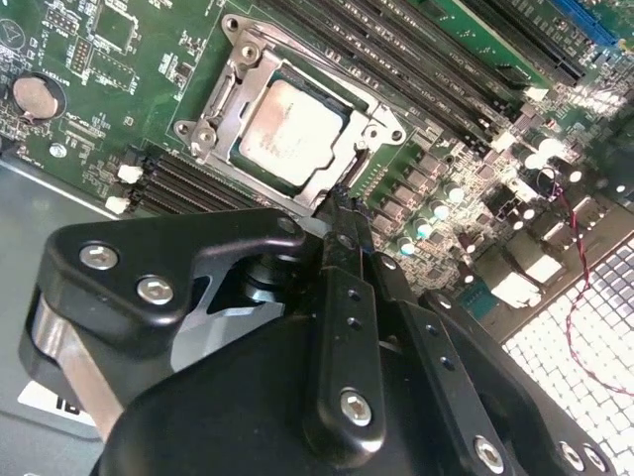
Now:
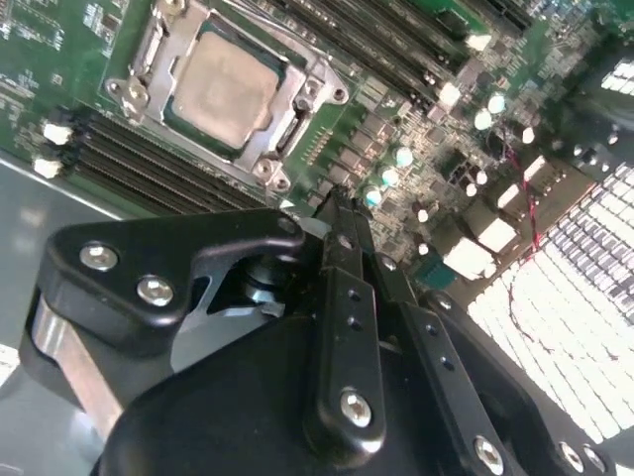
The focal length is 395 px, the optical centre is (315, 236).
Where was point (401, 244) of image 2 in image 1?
[446, 271]
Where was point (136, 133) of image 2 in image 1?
[199, 169]
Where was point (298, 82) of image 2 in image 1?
[360, 125]
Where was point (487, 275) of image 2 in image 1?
[532, 304]
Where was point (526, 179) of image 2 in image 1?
[574, 216]
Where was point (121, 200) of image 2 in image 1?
hidden
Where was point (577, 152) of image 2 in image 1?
[620, 188]
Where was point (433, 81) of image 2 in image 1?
[487, 124]
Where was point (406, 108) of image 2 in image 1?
[459, 148]
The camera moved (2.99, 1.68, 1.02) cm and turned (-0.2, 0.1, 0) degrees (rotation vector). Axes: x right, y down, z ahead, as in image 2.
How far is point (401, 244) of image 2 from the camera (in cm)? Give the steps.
Same point in image 1: (446, 271)
Lens distortion: small
With the camera's turn undone = (446, 271) rotated by (0.2, -0.1, 0) degrees = (445, 270)
Disparity in x = 445 - 401 = 44 px
Pixels from centre = 445 - 315 = 130 px
Depth = (focal length * move right - pixels from centre * move ahead) / disparity = (395 * 2.99 - 130 * 1.02) / 44 = (1181.05 - 132.6) / 44 = 1048.45 / 44 = 23.8 cm
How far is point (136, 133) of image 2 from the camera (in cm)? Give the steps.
Same point in image 1: (199, 169)
Lens distortion: small
With the camera's turn undone = (199, 169) rotated by (0.2, -0.1, 0) degrees = (198, 168)
Disparity in x = 198 - 136 = 62 px
Pixels from centre = 198 - 315 = -117 px
Depth = (focal length * move right - pixels from centre * move ahead) / disparity = (395 * 2.99 - (-117) * 1.02) / 62 = (1181.05 - (-119.34)) / 62 = 1300.39 / 62 = 21.0 cm
